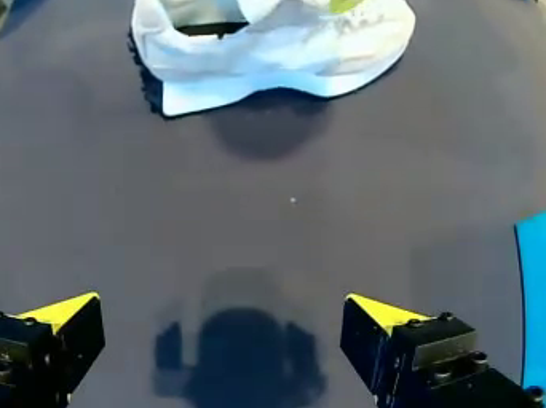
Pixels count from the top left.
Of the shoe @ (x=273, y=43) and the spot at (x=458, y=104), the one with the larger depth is the spot at (x=458, y=104).
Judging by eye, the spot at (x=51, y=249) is 25.9 centimeters from the camera.
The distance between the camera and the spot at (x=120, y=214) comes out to 27.4 centimeters.
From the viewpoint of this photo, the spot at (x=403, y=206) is 29.6 centimeters away.
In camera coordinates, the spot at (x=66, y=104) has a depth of 29.9 centimeters.
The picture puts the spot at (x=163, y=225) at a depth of 27.5 centimeters.
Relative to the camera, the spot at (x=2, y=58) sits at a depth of 31.1 centimeters.
